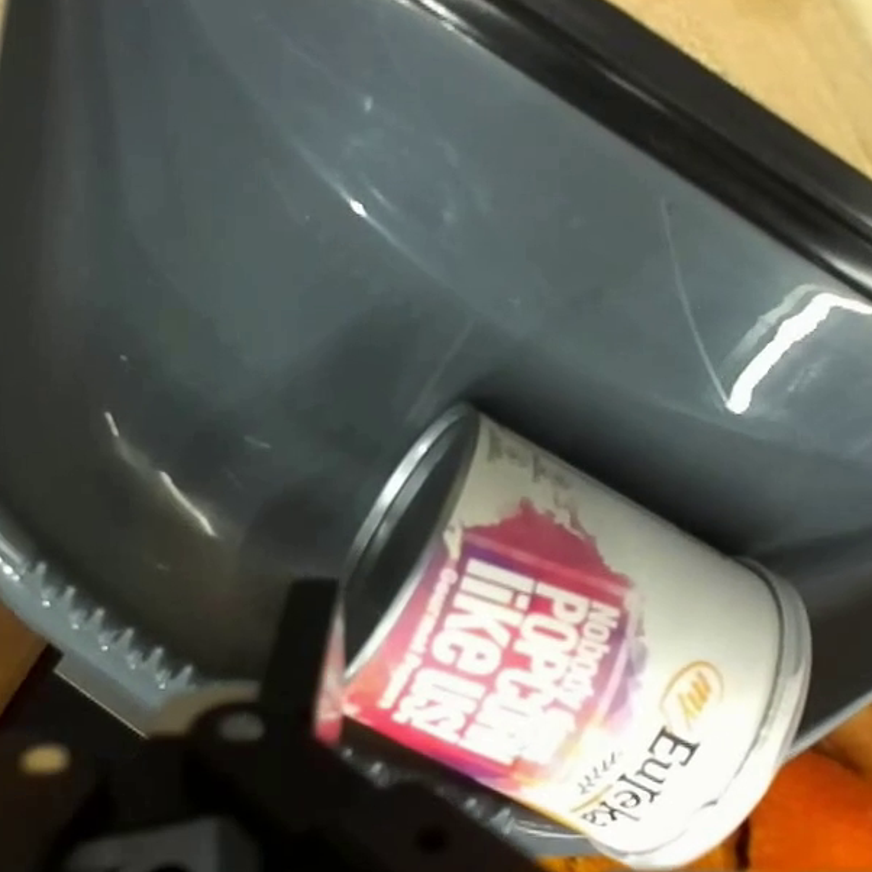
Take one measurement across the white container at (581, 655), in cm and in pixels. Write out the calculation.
Real size ≈ 7.1 cm
Opposite edges: (493, 789), (645, 511)
Apparent size = sqrt((645 - 493)^2 + (789 - 511)^2) = 317 px
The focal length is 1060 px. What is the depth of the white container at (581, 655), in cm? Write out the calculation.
Distance from the camera = focal length * real size / apparent size = 1060 * 7.1 / 317 = 23.7 cm
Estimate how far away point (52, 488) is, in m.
0.270
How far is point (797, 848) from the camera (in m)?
0.301
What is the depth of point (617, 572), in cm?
22.6
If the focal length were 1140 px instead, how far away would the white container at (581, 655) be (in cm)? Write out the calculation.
Distance from the camera = focal length * real size / apparent size = 1140 * 7.1 / 317 = 25.5 cm
